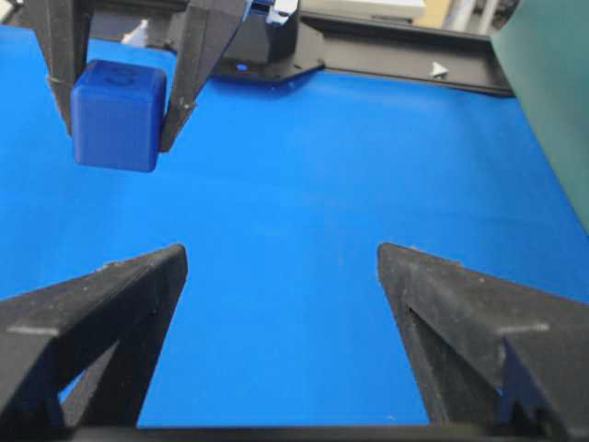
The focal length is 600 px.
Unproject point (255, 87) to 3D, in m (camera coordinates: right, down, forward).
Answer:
(-0.041, -0.168, 0.711)

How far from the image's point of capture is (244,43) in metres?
0.71

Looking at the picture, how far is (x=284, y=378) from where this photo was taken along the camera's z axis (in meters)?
0.43

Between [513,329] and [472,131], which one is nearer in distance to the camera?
[513,329]

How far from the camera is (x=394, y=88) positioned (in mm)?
749

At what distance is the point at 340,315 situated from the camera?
0.49 metres

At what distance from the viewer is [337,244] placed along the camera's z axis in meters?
0.55

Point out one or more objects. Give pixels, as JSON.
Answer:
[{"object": "block", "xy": [119, 114]}]

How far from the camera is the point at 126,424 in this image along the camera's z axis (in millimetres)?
117

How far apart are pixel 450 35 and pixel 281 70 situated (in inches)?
12.00

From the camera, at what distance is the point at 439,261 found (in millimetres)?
129

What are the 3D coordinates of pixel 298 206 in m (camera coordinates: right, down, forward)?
(0.008, -0.021, 0.574)

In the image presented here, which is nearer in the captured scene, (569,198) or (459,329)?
(459,329)

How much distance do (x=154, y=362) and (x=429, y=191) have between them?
1.713ft

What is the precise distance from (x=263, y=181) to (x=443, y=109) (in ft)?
0.91

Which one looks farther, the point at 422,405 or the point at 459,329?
the point at 422,405

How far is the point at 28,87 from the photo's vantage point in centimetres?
64.0

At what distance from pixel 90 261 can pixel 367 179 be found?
0.950ft
